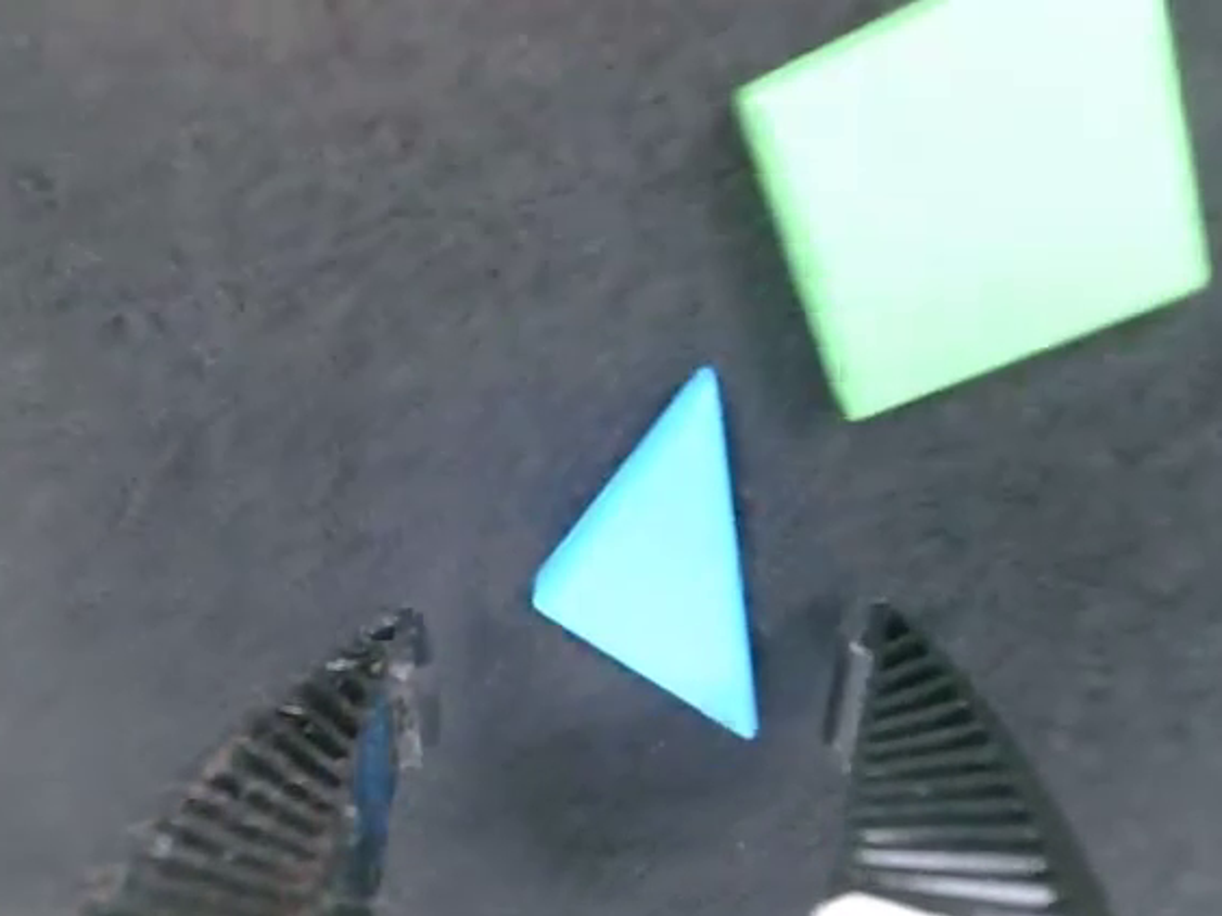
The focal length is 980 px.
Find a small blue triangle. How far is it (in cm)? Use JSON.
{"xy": [645, 580], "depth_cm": 12.0}
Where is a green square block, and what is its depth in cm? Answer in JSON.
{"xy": [973, 161], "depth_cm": 9.5}
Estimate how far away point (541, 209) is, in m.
0.105
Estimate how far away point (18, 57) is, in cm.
9.9
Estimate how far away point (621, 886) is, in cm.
15.1
